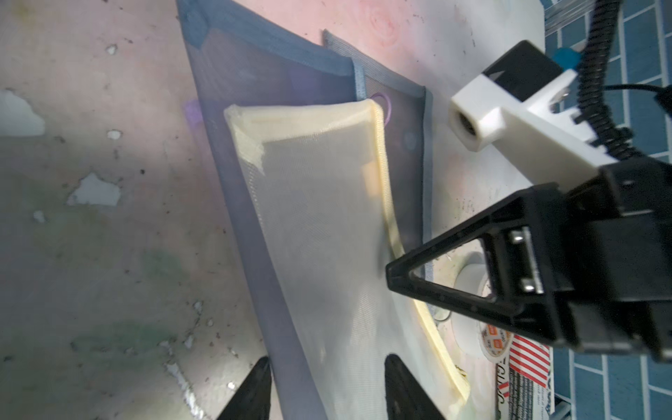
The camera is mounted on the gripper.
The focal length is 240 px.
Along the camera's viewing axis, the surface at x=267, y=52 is 13.6 cm out.
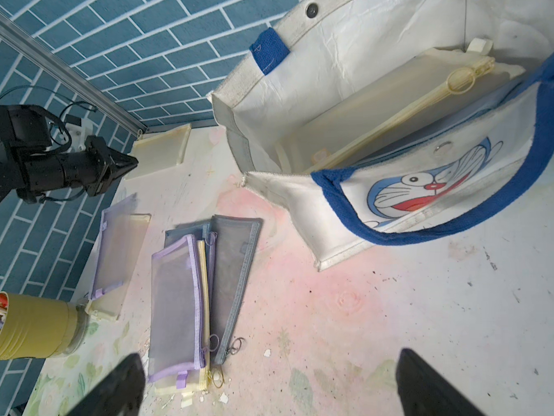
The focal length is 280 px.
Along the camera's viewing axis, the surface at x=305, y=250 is 45.7 cm out.
